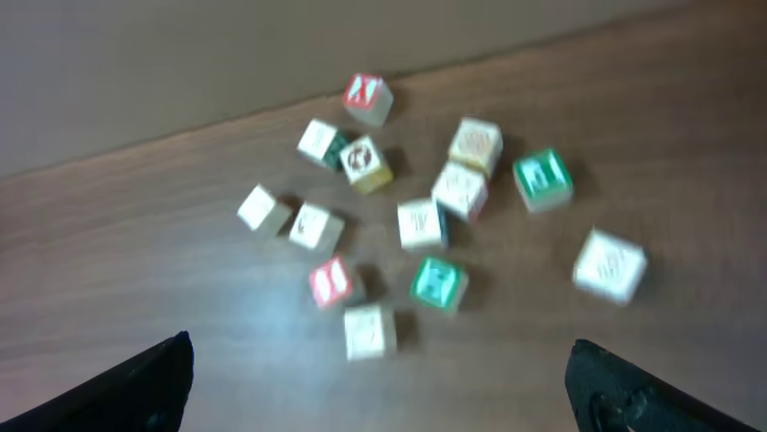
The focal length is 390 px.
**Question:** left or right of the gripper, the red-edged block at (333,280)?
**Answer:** left

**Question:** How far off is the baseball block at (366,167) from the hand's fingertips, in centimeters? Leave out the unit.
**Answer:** 23.2

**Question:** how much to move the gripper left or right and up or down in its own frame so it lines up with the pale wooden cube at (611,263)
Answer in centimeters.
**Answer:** 14.0 to the right, then 5.3 down

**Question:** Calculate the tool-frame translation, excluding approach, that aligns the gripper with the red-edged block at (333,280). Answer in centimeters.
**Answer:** 3.6 to the left, then 9.7 down

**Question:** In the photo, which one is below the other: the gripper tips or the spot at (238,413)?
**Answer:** the spot at (238,413)

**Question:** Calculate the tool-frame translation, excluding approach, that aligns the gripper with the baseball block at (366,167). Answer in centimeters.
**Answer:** 1.3 to the left, then 2.4 down

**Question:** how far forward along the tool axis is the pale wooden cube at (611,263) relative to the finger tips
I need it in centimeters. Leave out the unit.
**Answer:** 13.0

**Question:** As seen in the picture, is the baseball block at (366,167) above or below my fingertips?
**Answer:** above

